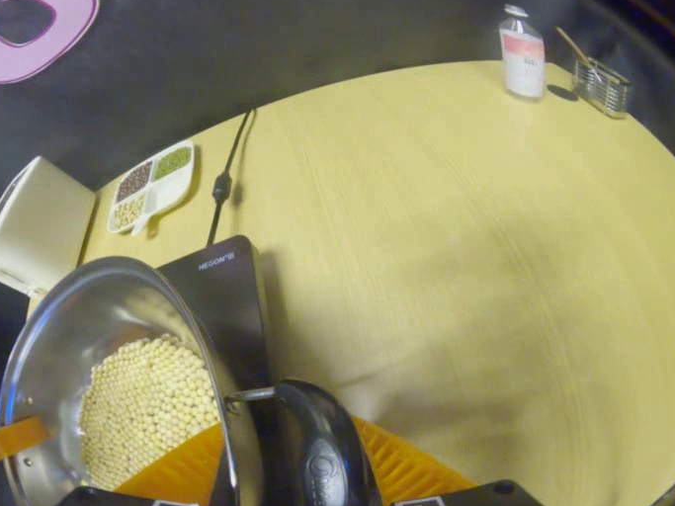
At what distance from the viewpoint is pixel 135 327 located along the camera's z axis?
198mm

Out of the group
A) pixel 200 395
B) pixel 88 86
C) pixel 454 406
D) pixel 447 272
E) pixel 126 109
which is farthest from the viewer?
pixel 126 109

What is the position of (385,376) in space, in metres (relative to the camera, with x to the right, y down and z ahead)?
(0.038, 0.099, 0.211)

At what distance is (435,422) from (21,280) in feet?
1.668

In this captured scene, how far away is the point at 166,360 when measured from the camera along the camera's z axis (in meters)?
0.188

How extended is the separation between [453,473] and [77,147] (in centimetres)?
61.8

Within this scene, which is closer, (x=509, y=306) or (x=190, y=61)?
(x=509, y=306)

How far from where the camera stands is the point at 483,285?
0.761 feet

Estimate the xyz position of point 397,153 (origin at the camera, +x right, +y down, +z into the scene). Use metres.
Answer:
(0.068, -0.124, 0.330)

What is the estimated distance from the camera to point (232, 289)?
0.214m

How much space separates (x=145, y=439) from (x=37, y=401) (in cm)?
13.4

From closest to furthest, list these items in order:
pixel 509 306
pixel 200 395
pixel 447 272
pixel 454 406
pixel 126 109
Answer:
pixel 200 395 < pixel 454 406 < pixel 509 306 < pixel 447 272 < pixel 126 109

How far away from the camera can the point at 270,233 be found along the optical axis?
12.02 inches

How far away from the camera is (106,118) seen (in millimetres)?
350

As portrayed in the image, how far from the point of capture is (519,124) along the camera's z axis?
1.067 ft

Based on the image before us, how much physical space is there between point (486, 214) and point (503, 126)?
171mm

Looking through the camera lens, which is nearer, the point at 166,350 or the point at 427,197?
the point at 166,350

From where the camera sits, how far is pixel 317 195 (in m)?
0.320

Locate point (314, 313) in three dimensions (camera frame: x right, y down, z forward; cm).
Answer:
(-1.8, 5.5, 25.1)

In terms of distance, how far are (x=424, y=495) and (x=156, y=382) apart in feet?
0.648

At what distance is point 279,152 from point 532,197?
292 mm

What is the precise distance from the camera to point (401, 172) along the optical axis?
1.028 ft

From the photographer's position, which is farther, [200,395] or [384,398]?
[384,398]
